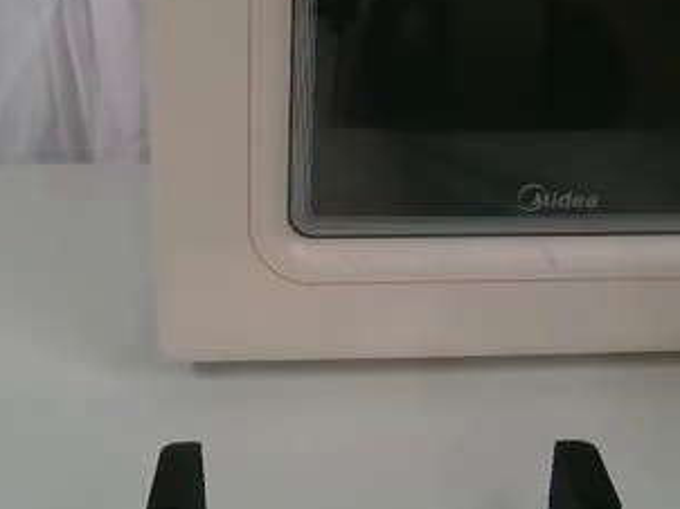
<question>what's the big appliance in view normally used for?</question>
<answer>heating food</answer>
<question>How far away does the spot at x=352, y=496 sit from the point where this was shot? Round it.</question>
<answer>From the viewpoint of this photo, the spot at x=352, y=496 is 35 cm away.</answer>
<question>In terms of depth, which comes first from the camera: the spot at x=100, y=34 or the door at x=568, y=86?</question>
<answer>Between the spot at x=100, y=34 and the door at x=568, y=86, the one closer to the camera is the door at x=568, y=86.</answer>
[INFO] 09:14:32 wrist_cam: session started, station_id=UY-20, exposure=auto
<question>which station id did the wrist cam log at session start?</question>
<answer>The station id logged was UY-20.</answer>
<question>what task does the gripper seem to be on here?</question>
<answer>probably opening or using the microwave</answer>
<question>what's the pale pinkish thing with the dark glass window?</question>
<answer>a microwave</answer>
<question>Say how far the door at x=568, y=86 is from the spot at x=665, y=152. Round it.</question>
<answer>The distance from the door at x=568, y=86 to the spot at x=665, y=152 is 5 cm.</answer>
